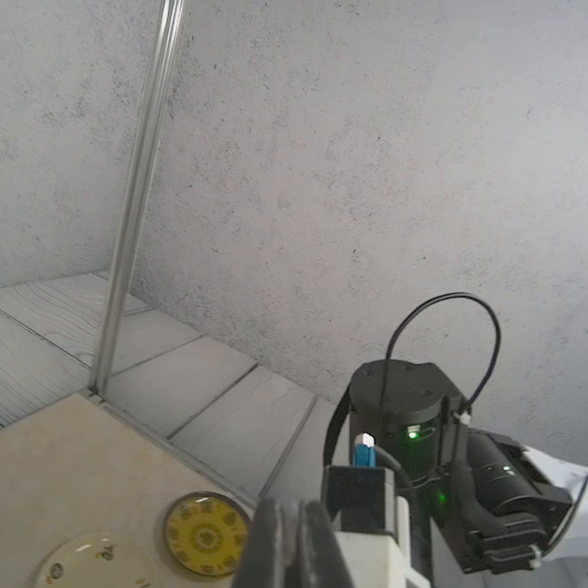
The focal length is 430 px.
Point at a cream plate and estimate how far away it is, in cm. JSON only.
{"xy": [96, 587], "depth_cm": 56.8}
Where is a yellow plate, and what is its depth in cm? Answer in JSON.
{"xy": [204, 520], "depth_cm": 70.8}
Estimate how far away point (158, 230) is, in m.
0.867
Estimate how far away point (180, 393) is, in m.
0.880
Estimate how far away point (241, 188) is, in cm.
78.2
